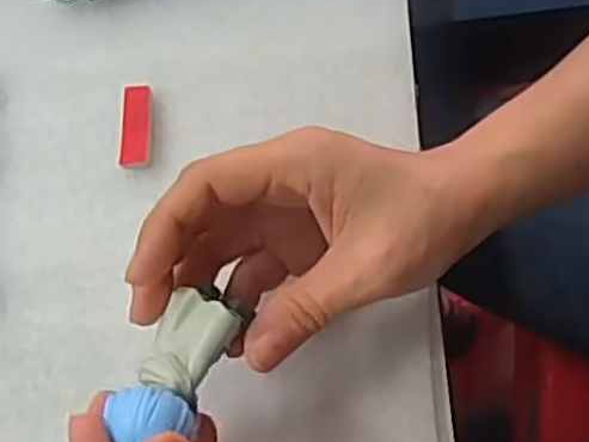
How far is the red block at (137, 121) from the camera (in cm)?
35.4
